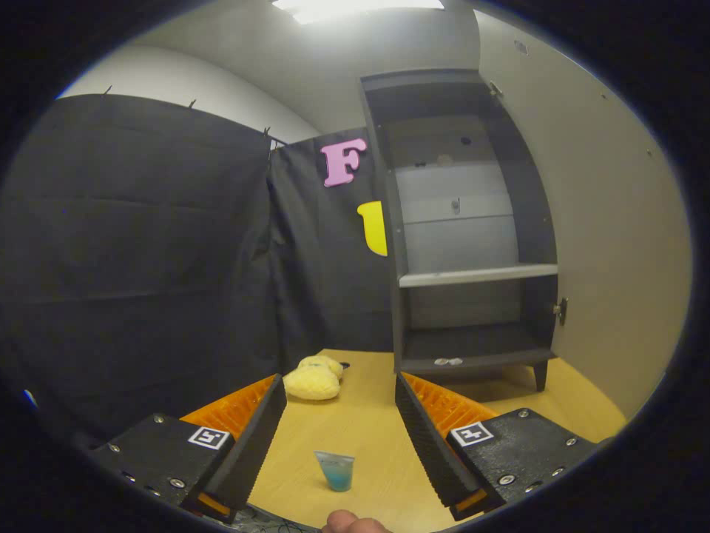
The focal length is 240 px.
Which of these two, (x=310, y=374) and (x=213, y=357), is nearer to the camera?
(x=310, y=374)

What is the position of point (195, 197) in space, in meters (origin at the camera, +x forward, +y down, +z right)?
(0.818, -0.342, -0.659)

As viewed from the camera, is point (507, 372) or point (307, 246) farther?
point (307, 246)

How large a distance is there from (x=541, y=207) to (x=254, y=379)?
1.196 metres

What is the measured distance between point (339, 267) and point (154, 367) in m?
0.878

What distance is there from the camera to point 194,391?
2.107ft

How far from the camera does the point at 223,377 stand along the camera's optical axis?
2.508 feet

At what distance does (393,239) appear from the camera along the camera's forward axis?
438mm

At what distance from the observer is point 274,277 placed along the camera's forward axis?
1.052 metres

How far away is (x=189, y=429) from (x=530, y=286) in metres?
0.685

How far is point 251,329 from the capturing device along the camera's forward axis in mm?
917

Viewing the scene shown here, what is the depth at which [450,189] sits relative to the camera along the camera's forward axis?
668mm

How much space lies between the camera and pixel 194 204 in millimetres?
809

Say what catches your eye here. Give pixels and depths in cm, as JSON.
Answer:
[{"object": "tall dark cabinet", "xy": [470, 222], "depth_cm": 65.1}, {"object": "light shelf", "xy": [478, 276], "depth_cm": 39.3}, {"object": "yellow plush toy", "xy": [313, 379], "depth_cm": 47.6}, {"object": "wooden table", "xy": [367, 429], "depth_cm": 36.7}]

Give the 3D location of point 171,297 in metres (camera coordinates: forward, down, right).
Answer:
(0.672, 0.118, -0.647)

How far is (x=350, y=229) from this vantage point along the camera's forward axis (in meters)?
1.071

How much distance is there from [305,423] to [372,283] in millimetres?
696

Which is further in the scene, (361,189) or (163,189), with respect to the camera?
(361,189)
